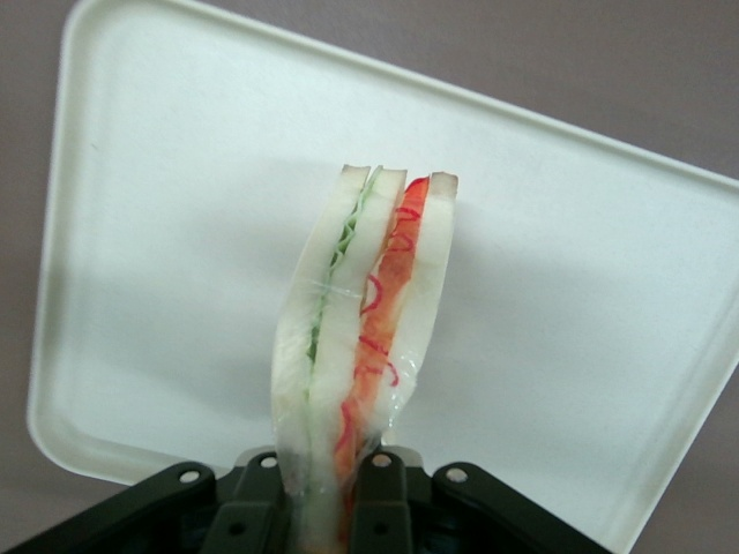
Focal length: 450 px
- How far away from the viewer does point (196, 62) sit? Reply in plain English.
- 8.5 inches from the camera.
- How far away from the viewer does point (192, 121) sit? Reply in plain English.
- 8.7 inches from the camera.
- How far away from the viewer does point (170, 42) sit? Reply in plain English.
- 8.4 inches from the camera.
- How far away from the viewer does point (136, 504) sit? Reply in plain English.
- 3.9 inches from the camera.
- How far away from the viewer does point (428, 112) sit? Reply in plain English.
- 8.8 inches from the camera.
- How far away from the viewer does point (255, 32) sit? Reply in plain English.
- 8.3 inches from the camera.
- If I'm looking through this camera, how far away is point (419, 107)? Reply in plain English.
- It's about 8.7 inches away.
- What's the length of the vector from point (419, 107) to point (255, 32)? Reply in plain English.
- approx 3.4 inches
